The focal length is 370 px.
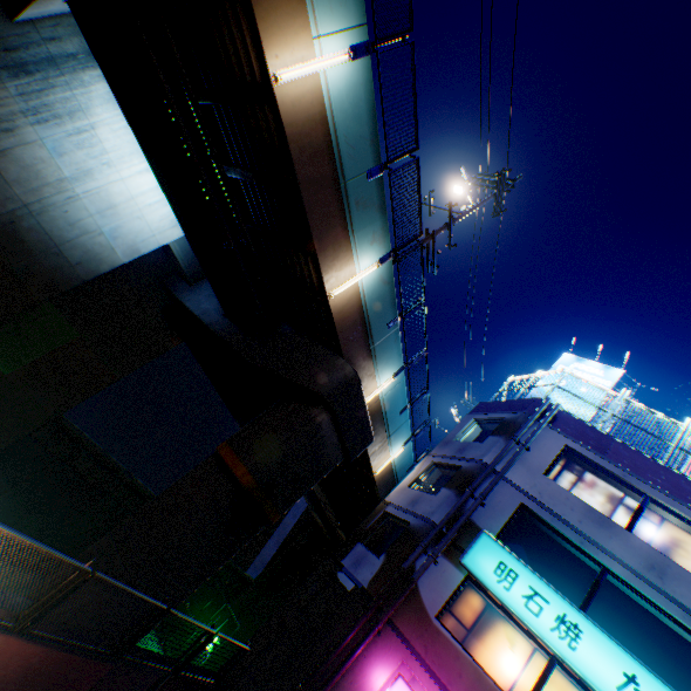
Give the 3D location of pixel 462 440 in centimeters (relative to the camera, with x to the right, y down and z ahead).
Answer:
(545, 441, 1741)

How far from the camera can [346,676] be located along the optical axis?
10489mm

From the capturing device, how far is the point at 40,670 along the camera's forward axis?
6.61 m

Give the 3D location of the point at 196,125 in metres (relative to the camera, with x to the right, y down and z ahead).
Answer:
(-3.79, -5.61, 9.52)

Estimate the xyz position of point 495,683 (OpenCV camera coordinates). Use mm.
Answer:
(3949, 8810, 9907)

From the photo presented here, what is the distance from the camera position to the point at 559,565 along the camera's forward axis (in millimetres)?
11891

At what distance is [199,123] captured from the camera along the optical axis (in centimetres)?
927

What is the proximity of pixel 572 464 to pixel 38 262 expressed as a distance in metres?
20.5

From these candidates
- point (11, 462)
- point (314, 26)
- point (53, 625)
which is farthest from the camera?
point (11, 462)

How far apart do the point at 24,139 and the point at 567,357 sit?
2333 cm

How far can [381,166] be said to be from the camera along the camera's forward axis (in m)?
9.49

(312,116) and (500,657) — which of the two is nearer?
(312,116)

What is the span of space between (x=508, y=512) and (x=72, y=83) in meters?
19.6

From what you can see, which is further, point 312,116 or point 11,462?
point 11,462

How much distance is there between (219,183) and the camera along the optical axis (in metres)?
10.5

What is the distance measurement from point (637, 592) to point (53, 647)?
14.0 m

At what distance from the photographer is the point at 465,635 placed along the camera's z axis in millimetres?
11105

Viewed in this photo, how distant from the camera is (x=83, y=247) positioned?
13.7 metres

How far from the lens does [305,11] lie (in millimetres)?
6776

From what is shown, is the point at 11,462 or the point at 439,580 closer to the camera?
the point at 439,580

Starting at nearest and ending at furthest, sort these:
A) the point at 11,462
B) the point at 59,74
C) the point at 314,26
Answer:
the point at 314,26 → the point at 59,74 → the point at 11,462

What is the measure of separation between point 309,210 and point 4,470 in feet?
62.7

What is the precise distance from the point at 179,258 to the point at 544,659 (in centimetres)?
1855
